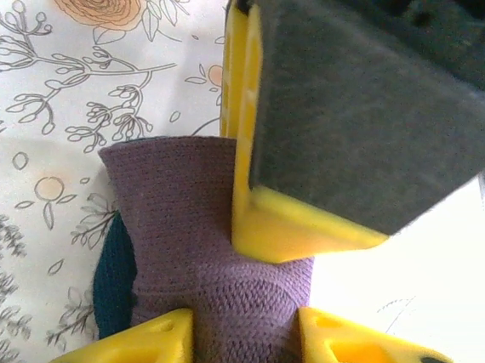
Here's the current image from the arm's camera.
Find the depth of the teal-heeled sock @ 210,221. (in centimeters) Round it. 9
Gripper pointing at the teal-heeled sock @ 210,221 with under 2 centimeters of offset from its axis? no
